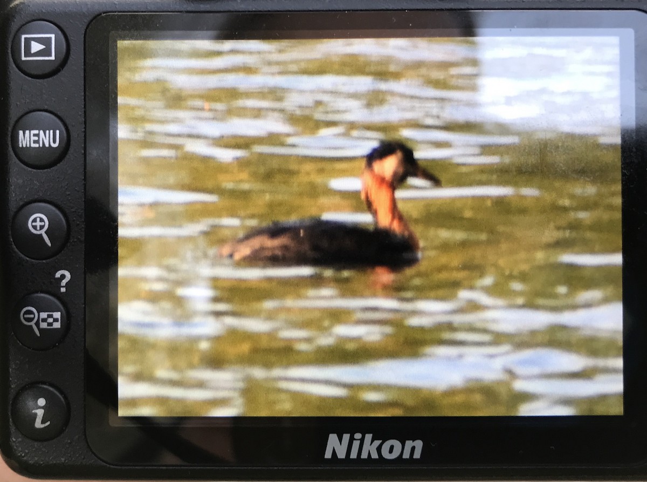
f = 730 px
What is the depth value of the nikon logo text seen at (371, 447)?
I'd say 3.5in.
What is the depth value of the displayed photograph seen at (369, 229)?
I'd say 3.5in.
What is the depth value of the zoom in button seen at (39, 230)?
I'd say 3.5in.
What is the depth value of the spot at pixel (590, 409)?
I'd say 3.5in.
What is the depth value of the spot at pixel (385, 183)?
I'd say 3.5in.
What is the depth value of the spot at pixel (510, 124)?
I'd say 3.5in.
